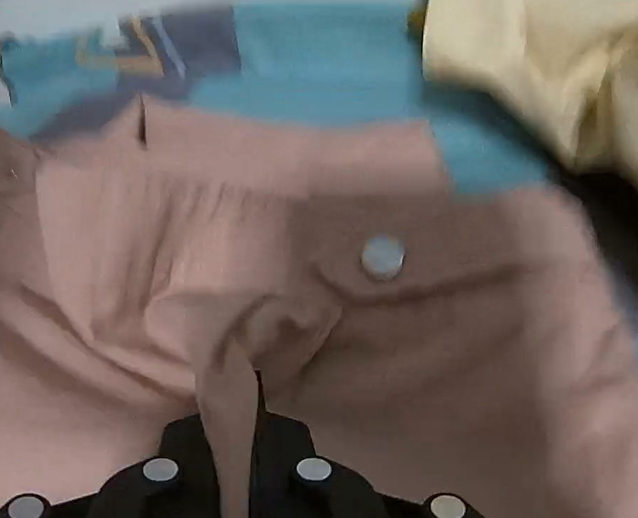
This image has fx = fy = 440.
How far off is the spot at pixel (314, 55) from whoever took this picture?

0.339 meters

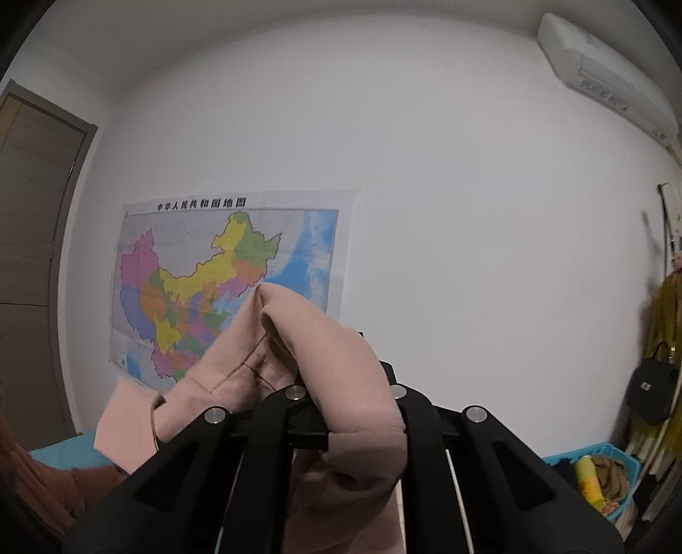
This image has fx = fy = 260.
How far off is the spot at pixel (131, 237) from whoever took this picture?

0.847 meters

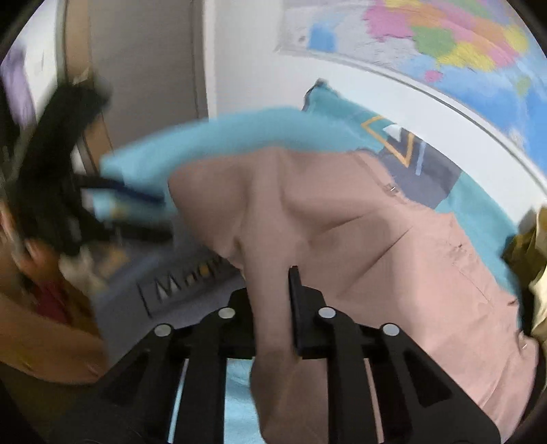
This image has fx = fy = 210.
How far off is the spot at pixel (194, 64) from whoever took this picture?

0.909 meters

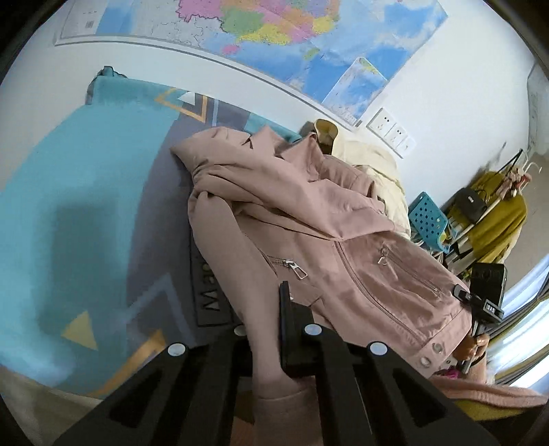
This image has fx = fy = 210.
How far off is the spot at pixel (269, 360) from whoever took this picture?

0.074 meters

